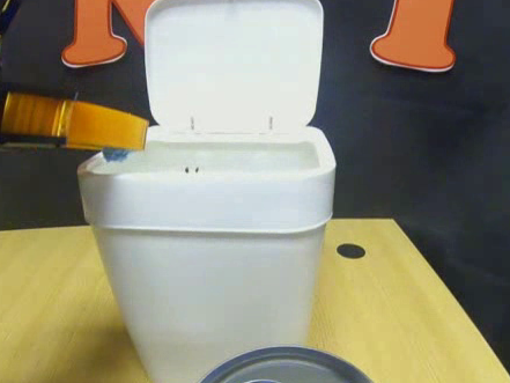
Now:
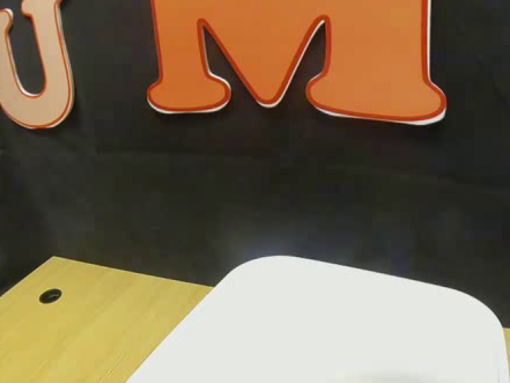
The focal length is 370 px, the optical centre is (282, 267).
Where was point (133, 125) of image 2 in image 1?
[48, 79]
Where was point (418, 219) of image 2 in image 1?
hidden
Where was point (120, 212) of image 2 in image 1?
[28, 164]
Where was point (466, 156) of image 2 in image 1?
hidden
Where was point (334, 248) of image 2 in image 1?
hidden
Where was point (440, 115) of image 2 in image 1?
hidden
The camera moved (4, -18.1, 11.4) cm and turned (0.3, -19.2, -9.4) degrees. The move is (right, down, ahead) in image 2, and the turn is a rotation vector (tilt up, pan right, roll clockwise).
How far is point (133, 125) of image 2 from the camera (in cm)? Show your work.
Match in image 1: (48, 79)
Lens distortion: too large to triangulate
Depth by eye ≈ 44.5 cm
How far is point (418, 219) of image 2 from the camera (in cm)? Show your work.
Match in image 1: hidden, so can't triangulate
Depth by eye ≈ 43.5 cm
